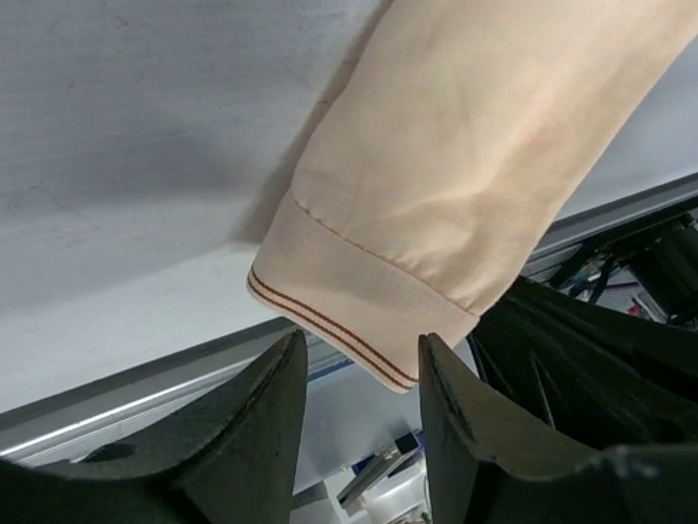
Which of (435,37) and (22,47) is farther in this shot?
(435,37)

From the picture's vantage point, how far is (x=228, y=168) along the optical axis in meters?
0.151

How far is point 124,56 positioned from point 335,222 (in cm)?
6.9

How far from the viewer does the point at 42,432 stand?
23.0 cm

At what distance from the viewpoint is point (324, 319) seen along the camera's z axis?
0.565ft

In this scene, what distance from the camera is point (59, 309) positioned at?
0.548 feet

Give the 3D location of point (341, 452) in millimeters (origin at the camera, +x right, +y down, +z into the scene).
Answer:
(-9, 230, 672)

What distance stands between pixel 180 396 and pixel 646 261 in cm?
36.6

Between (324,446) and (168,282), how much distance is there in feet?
1.464

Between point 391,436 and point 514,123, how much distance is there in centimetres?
69.0

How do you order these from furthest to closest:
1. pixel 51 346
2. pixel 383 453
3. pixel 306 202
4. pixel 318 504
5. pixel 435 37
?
pixel 318 504, pixel 383 453, pixel 51 346, pixel 306 202, pixel 435 37

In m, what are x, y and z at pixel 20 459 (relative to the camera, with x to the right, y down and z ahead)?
(-0.141, 0.085, 0.245)

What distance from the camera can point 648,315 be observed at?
1.448 feet

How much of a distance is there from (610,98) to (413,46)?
2.37 inches

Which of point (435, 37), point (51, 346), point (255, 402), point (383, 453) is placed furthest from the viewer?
point (383, 453)

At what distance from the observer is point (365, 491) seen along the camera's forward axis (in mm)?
1032

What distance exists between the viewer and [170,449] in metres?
0.075

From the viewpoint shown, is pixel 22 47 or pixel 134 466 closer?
pixel 134 466

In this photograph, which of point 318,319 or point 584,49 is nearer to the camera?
point 584,49

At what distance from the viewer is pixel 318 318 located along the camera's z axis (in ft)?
0.565

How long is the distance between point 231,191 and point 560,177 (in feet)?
0.306

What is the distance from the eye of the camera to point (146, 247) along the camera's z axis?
6.37 inches

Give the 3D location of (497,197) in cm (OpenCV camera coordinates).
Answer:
(4.2, -1.8, 15.7)
